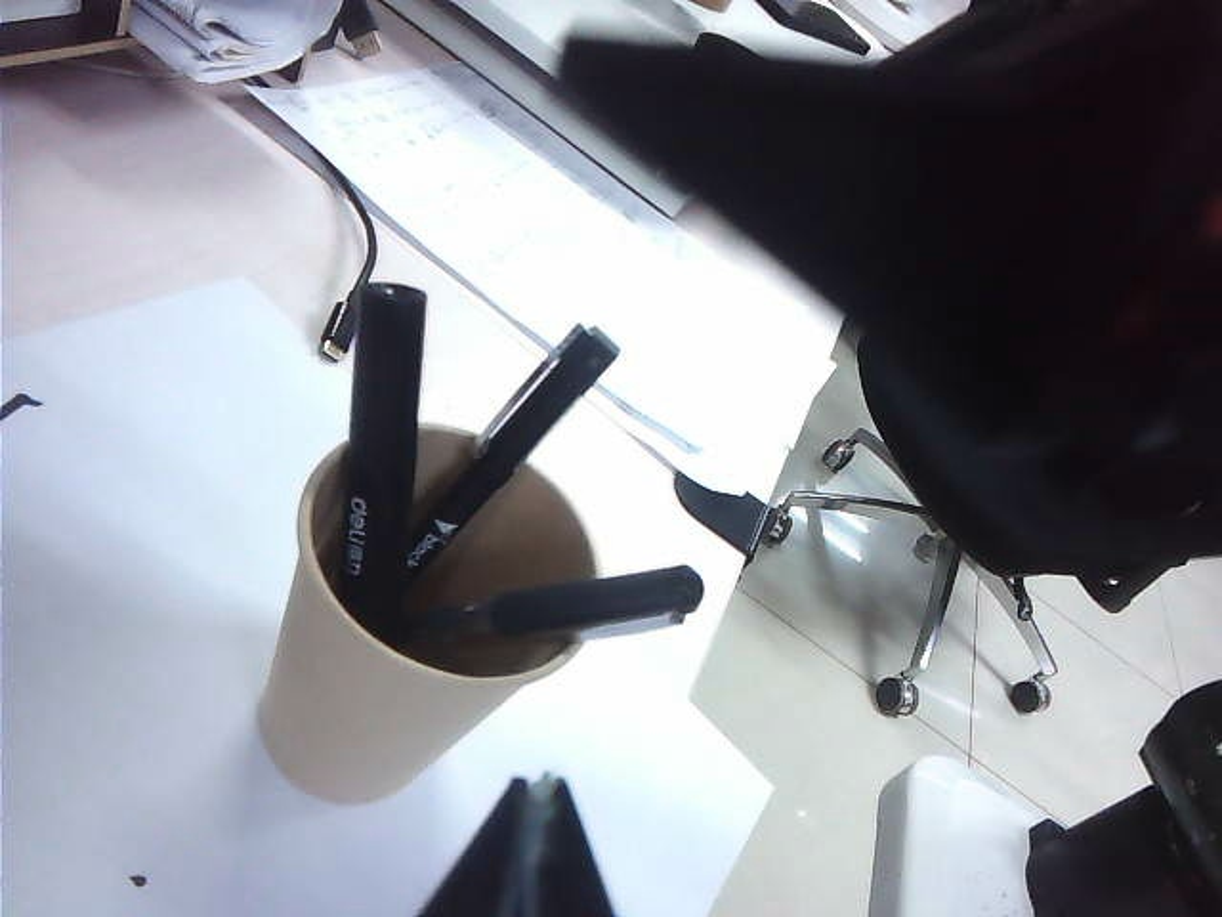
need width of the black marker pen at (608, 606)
Approximately 12 mm.
